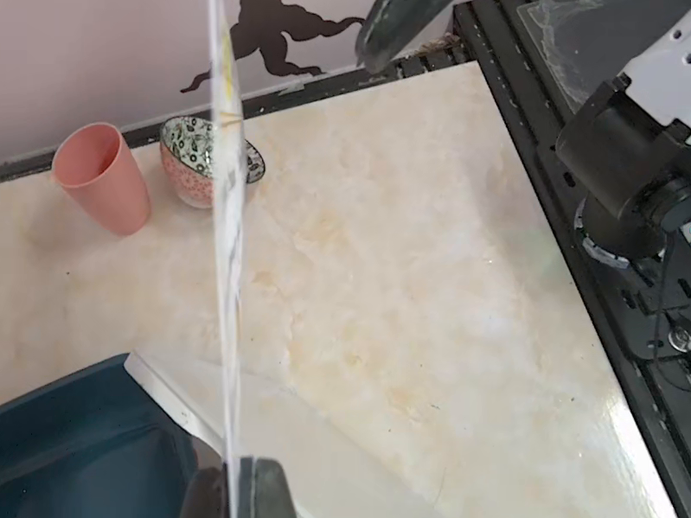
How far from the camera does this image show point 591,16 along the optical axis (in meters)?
0.67

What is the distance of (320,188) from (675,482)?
0.35 m

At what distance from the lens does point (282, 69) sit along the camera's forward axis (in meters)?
0.72

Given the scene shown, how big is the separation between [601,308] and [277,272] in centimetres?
27.3

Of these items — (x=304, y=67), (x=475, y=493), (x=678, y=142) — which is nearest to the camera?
(x=678, y=142)

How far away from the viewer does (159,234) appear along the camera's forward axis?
0.62m

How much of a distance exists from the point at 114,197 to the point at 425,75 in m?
0.37

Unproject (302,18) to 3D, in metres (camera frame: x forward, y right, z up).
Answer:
(0.669, -0.052, 0.269)

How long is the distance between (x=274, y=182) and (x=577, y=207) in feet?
0.94

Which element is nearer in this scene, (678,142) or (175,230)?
(678,142)

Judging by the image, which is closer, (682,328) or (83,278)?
(682,328)

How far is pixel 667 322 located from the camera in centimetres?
50.1

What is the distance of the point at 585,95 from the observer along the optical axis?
622 millimetres

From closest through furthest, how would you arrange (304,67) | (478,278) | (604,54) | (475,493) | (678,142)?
1. (678,142)
2. (475,493)
3. (478,278)
4. (604,54)
5. (304,67)

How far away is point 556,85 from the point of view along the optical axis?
2.067 feet

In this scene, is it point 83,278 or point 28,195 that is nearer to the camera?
point 83,278

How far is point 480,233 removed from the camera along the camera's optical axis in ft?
1.87

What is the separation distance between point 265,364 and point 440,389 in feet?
0.49

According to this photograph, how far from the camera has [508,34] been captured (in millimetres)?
678

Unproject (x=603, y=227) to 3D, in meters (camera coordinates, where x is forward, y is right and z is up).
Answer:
(0.502, 0.193, 0.028)

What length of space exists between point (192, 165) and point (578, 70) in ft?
1.33

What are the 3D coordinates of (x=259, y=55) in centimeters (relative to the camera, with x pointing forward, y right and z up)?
(69.6, -10.9, 23.9)

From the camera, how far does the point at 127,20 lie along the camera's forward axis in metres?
0.61
